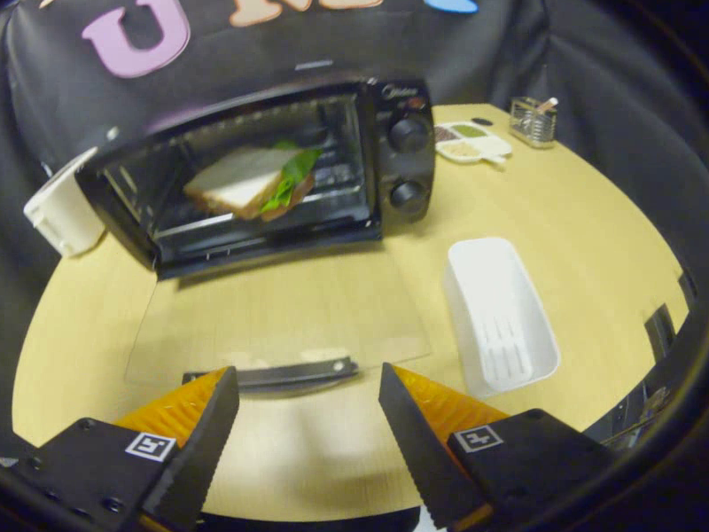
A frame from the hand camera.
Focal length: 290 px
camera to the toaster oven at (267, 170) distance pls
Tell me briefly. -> Looks like 26.0 cm.
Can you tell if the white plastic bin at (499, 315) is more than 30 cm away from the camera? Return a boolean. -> False
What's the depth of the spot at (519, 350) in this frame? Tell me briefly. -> 20.7 cm or so.
